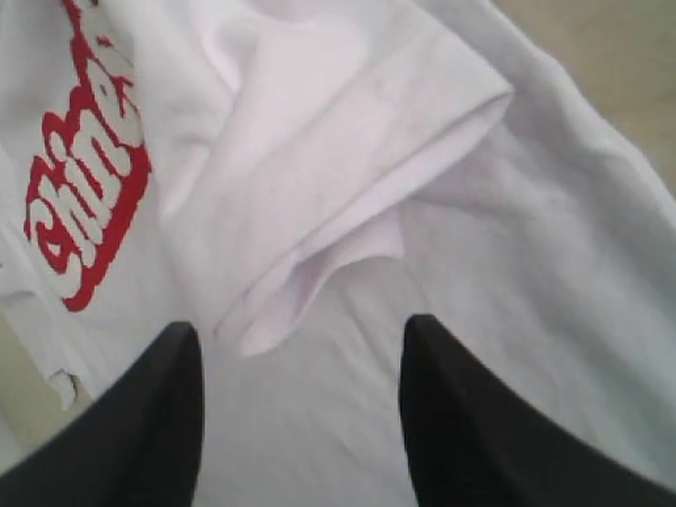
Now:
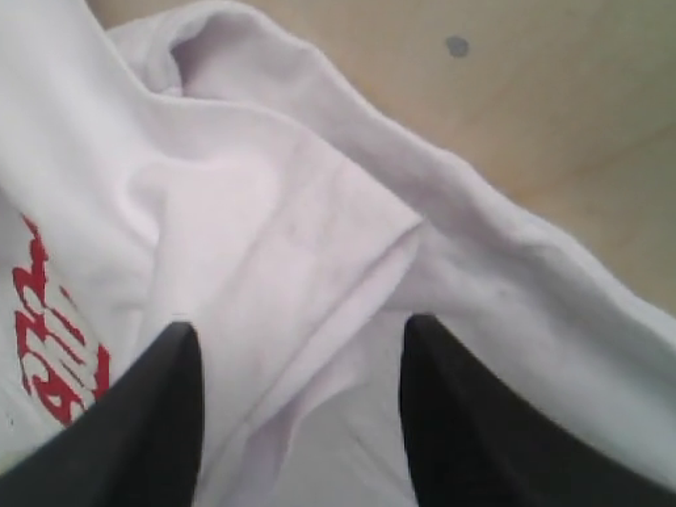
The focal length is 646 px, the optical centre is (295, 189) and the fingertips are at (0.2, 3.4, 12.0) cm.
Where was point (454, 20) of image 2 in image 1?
out of view
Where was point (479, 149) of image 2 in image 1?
[580, 59]
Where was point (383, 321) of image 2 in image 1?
[425, 213]
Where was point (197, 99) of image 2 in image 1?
out of view
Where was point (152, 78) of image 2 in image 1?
out of view
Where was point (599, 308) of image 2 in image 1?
[649, 221]
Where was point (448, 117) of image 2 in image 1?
[559, 22]
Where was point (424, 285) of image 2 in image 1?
[480, 182]
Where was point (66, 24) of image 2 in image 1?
out of view
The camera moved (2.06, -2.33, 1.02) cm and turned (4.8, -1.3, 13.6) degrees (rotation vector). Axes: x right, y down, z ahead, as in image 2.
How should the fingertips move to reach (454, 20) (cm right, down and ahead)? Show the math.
Same point in image 1: out of view, so can't triangulate
Depth ≈ 12.7 cm
Right of the camera = (x - centre x) · depth / focal length = (454 - 295) · 12.7 / 646 = 3.1 cm
Down from the camera = (y - centre y) · depth / focal length = (20 - 189) · 12.7 / 646 = -3.3 cm
From the fingertips = (right, down, depth) - fingertips = (3.1, -3.3, 12.7) - (0.2, 3.4, 12.0) = (2.9, -6.7, 0.7) cm
Would closing now pinch that exact spot? no
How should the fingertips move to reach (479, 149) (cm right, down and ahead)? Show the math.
Same point in image 1: (580, 59)
Lens distortion: small
Corrected for the turn = (580, 59) rotated by (-4.8, 1.3, -13.6) degrees = (560, 49)
Disparity in y = 49 - 149 = -100 px
Pixels from centre = 49 - 189 = -140 px
Depth = (focal length · move down - pixels from centre · move ahead) / disparity = (646 · (-2.33) - (-140) · 1.02) / (-100) = (-1505.18 - (-142.8)) / (-100) = -1362.38 / (-100) = 13.6 cm
Right of the camera = (x - centre x) · depth / focal length = (479 - 295) · 13.6 / 646 = 3.9 cm
Down from the camera = (y - centre y) · depth / focal length = (149 - 189) · 13.6 / 646 = -0.8 cm
From the fingertips = (right, down, depth) - fingertips = (3.9, -0.8, 13.6) - (0.2, 3.4, 12.0) = (3.7, -4.2, 1.6) cm
Would closing now pinch that exact spot? no
